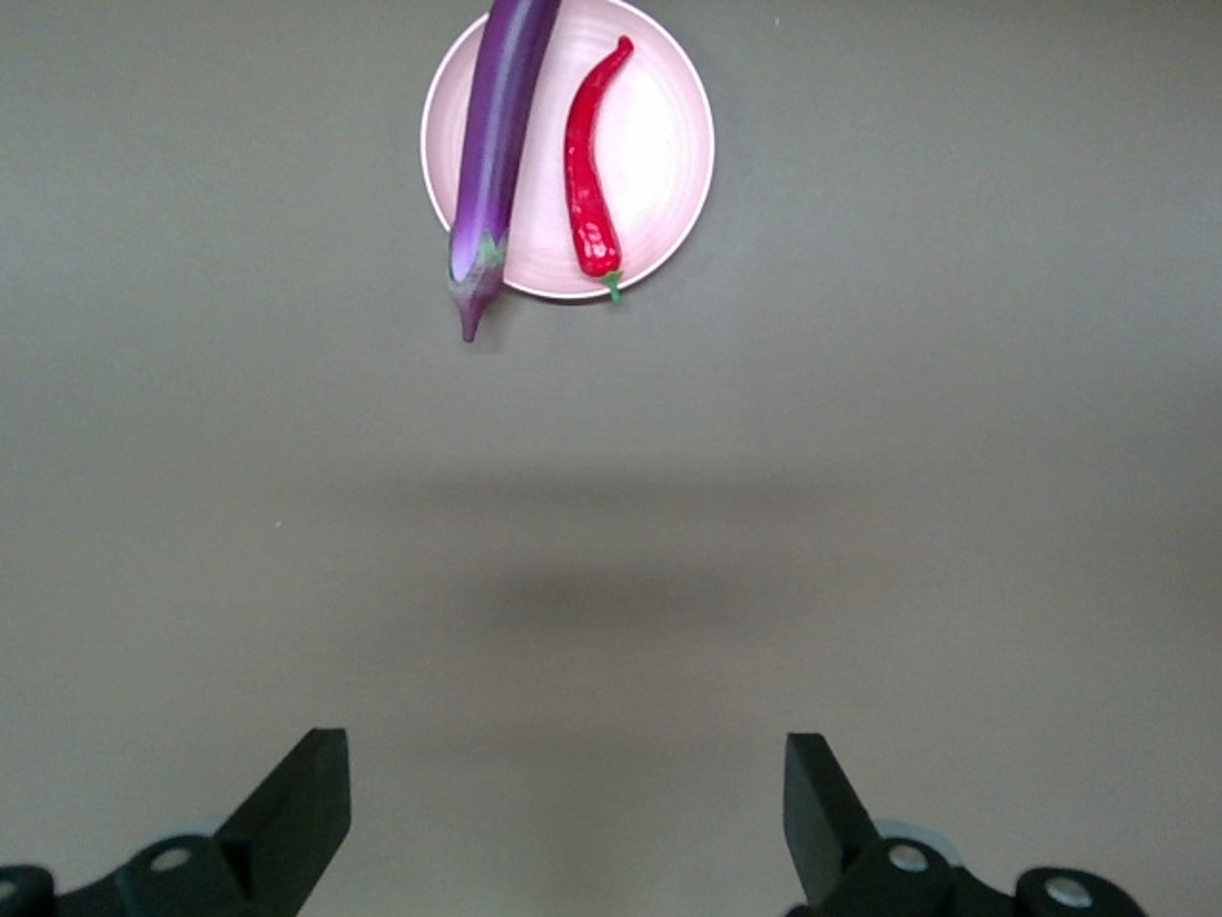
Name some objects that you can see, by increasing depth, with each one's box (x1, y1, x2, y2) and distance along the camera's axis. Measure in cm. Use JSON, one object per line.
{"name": "purple eggplant", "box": [449, 0, 561, 342], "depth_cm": 46.1}
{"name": "red chili pepper", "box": [565, 36, 634, 302], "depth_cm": 50.5}
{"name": "pink plate", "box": [420, 0, 714, 300], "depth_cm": 51.5}

